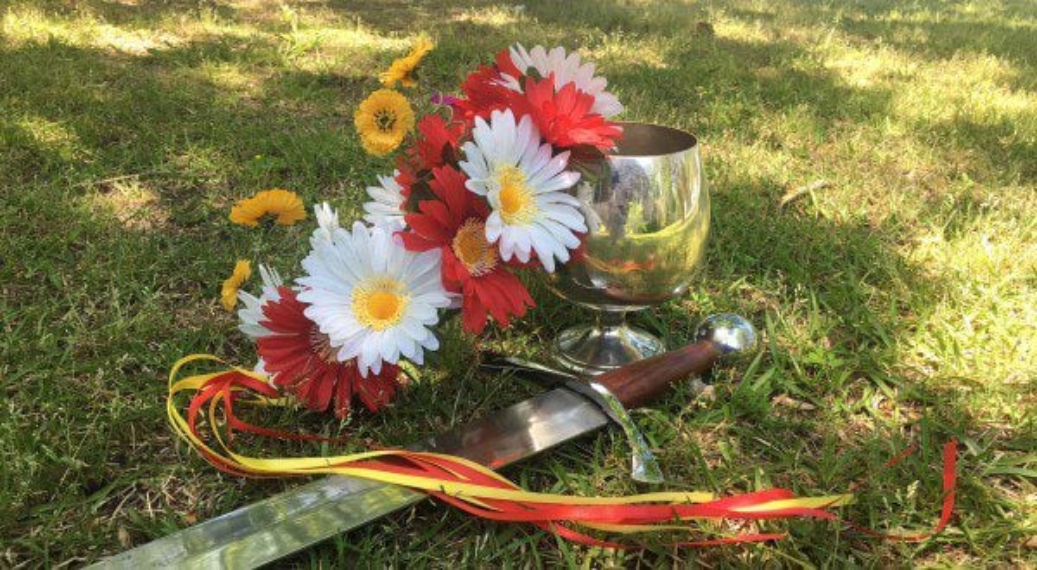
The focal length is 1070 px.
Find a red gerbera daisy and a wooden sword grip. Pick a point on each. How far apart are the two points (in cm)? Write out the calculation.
Red gerbera daisy: at (465, 251), depth ≈ 63.4 cm
Wooden sword grip: at (659, 372), depth ≈ 70.7 cm
Gap across the image ≈ 14.7 cm
Depth gap = 70.7 - 63.4 = 7.3 cm
Straight-line distance = √(gap across the image² + depth gap²) = √(14.7² + 7.3²) = 16.4 cm
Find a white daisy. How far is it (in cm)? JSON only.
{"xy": [522, 190], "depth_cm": 63.5}
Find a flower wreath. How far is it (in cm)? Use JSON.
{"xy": [431, 223], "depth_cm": 62.1}
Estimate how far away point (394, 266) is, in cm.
63.3
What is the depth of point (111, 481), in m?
0.65
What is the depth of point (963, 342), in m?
0.82
